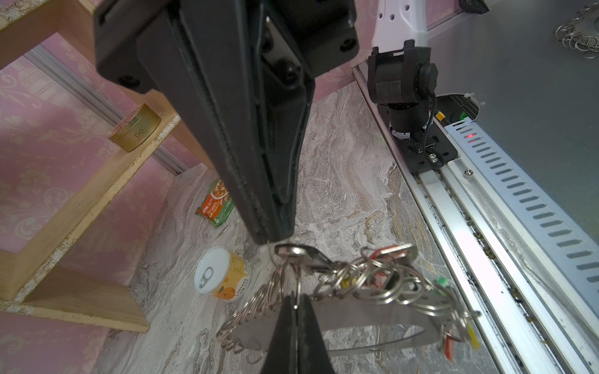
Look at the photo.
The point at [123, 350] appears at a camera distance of 44 cm.
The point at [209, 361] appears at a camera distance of 34 cm.
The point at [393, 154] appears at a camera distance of 39 cm.
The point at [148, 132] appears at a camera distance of 43 cm.
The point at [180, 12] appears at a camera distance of 6 cm.
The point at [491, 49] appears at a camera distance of 42 cm.
